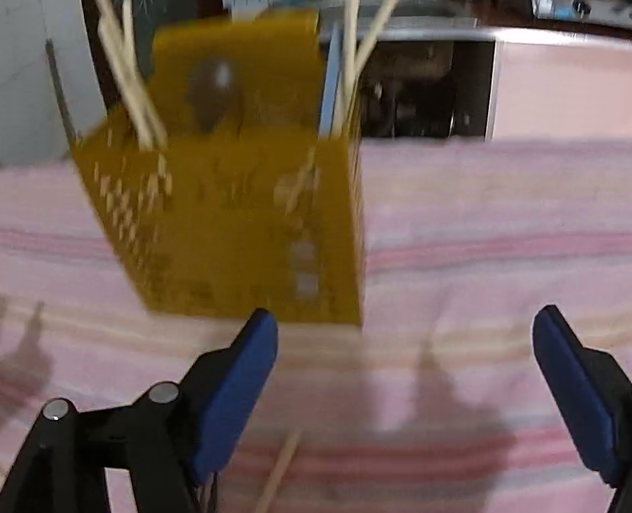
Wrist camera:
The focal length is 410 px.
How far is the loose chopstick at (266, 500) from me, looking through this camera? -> 17.5 cm
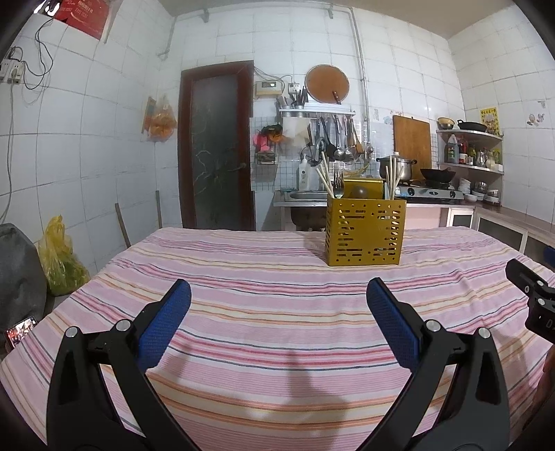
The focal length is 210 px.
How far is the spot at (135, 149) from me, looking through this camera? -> 130.8 cm
